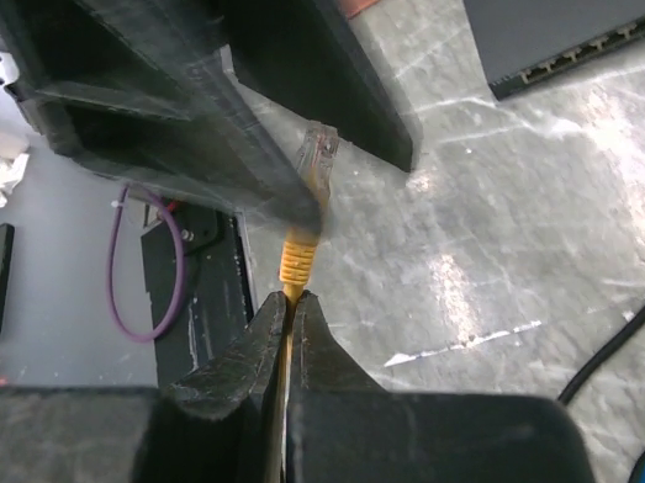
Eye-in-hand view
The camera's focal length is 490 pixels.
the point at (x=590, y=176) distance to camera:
29 centimeters
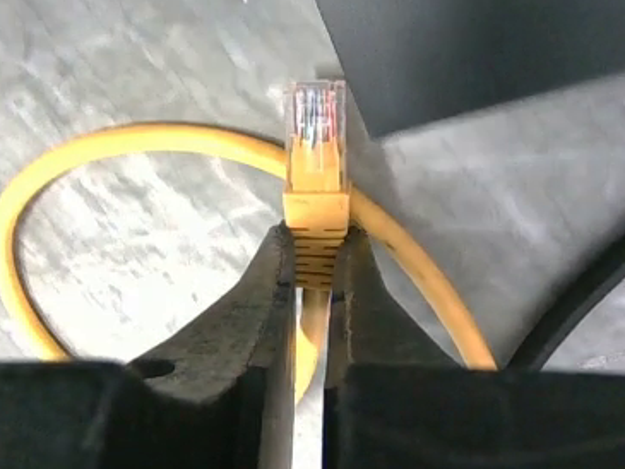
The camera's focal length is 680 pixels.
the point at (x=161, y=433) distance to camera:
4 centimeters
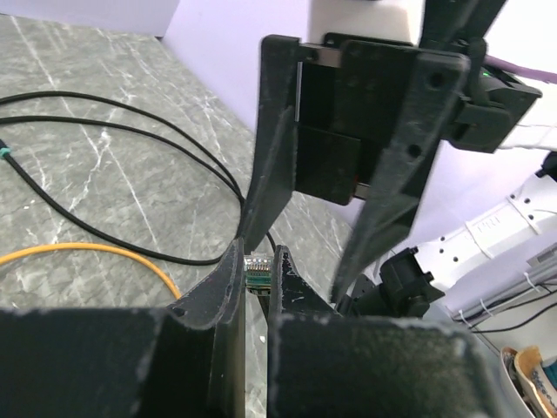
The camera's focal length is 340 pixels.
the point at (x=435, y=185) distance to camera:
74 centimeters
